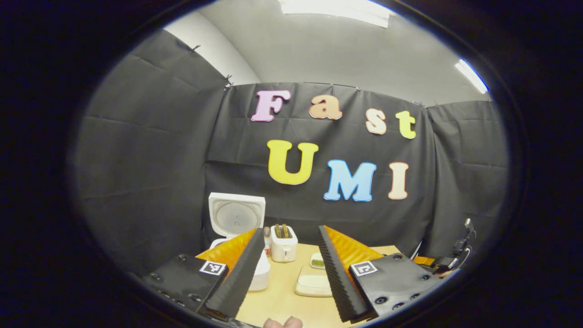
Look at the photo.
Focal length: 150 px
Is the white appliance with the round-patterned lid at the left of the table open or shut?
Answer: Its lid is open.
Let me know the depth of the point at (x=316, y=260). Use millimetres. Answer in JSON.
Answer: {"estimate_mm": 662}
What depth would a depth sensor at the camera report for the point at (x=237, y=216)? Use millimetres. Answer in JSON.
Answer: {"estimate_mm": 594}
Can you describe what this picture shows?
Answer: A fisheye view shows a two-jawed gripper facing a wooden table with a toaster and white containers, in front of black curtains with colorful letters on them.
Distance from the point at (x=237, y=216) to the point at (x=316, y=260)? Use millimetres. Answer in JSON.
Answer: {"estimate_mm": 531}
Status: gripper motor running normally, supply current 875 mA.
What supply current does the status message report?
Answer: 875 mA
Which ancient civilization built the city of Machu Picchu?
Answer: The Inca
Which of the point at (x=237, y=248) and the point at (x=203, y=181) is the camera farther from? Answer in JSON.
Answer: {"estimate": "point at (x=203, y=181)"}
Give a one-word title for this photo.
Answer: Workspace
